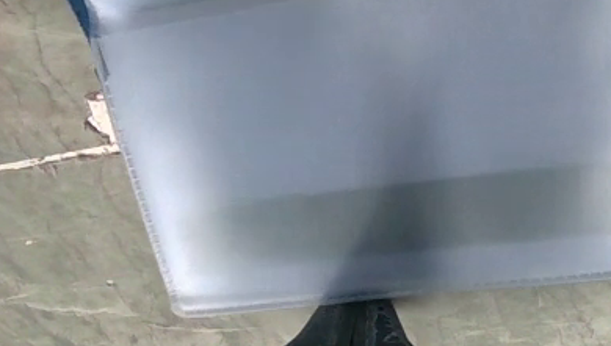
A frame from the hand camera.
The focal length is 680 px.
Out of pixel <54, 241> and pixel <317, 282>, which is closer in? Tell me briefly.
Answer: Pixel <317, 282> is in front.
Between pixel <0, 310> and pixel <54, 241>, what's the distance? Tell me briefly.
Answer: About 31 millimetres.
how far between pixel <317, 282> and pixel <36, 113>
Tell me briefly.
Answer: It comes to 66 millimetres.
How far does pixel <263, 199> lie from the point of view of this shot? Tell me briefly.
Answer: It's roughly 119 millimetres from the lens.
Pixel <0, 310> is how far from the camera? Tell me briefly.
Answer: Roughly 176 millimetres from the viewpoint.
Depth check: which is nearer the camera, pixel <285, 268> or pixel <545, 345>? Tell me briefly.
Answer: Pixel <285, 268> is closer.
